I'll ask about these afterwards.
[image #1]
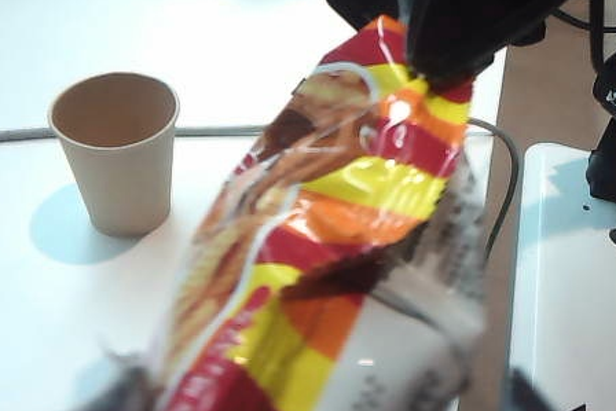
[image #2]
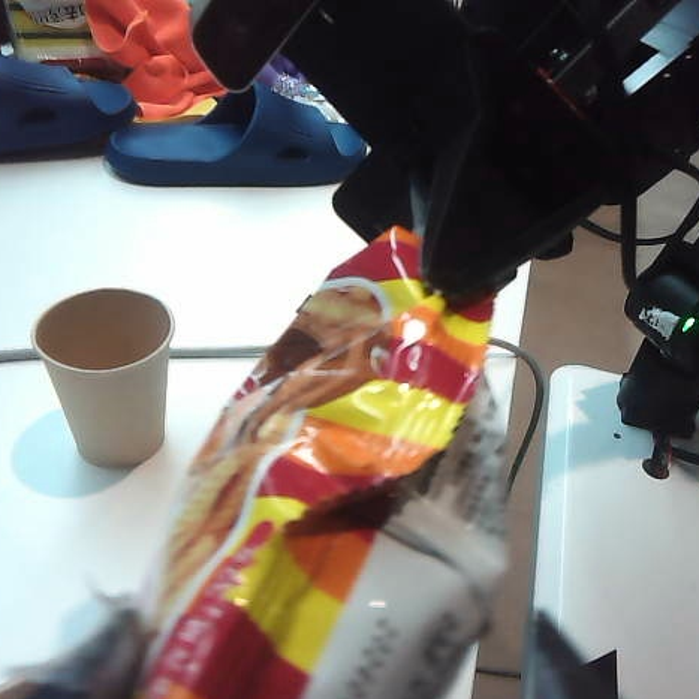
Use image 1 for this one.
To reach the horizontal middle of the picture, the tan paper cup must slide right.
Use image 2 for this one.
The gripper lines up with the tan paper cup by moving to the left.
